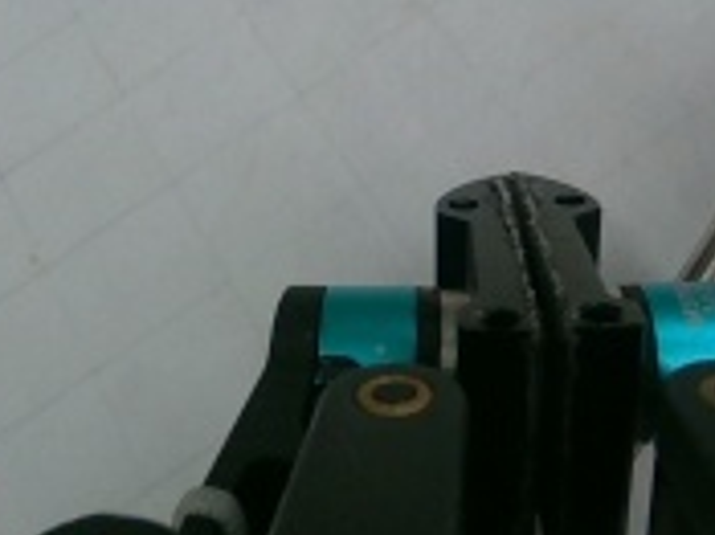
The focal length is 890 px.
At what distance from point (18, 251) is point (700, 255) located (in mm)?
103

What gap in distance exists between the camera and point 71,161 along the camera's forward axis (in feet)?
0.48

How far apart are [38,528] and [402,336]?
0.241ft

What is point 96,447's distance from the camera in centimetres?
13.0

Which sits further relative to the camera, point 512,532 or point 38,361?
point 38,361

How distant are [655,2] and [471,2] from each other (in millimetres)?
28

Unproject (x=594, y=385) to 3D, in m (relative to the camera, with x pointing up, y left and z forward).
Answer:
(-0.010, -0.021, 0.076)

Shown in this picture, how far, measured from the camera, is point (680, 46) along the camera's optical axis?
124 mm

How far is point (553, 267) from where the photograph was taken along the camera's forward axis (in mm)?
84

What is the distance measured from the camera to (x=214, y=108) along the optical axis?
5.61 inches

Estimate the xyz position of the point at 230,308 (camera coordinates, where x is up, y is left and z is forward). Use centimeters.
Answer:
(-0.6, 1.8, 13.1)

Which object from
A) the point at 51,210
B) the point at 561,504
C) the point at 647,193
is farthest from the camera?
the point at 51,210

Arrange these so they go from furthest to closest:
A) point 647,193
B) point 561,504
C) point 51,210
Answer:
1. point 51,210
2. point 647,193
3. point 561,504

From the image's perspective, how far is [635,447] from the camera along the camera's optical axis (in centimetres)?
7.9

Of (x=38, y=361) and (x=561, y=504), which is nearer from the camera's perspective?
(x=561, y=504)

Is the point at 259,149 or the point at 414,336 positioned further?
the point at 259,149

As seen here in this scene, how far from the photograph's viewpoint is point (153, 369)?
0.13 meters

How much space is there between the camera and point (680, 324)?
7.8 cm

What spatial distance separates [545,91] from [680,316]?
0.06m

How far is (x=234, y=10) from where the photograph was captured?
0.483ft

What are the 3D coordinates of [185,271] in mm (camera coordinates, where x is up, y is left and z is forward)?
(0, 25, 135)

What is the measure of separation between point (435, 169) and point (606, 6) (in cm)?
3.6

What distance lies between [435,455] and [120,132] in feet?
0.33
